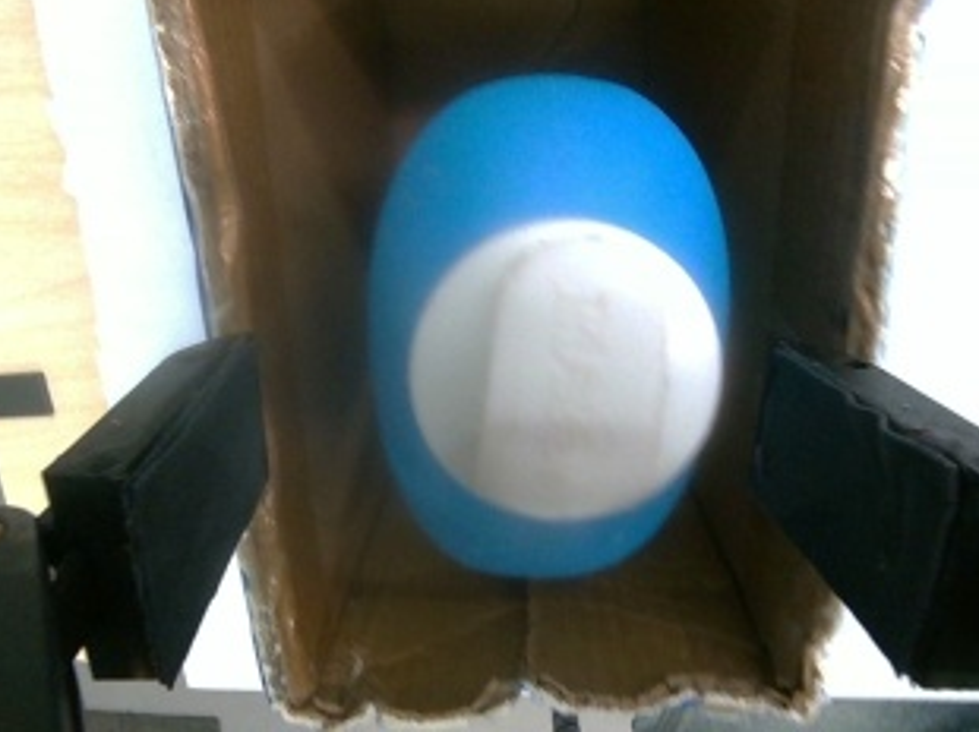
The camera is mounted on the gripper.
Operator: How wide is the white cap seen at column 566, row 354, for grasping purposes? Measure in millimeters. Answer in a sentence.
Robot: The real-world width of the white cap seen at column 566, row 354 is close to 34 mm.
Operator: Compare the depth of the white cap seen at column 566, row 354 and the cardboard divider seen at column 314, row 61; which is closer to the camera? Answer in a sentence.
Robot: Of the white cap seen at column 566, row 354 and the cardboard divider seen at column 314, row 61, nearest the camera position is the white cap.
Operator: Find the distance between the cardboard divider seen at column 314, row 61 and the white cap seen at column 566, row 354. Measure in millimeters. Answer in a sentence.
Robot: The vector from the cardboard divider seen at column 314, row 61 to the white cap seen at column 566, row 354 has a length of 111 mm.
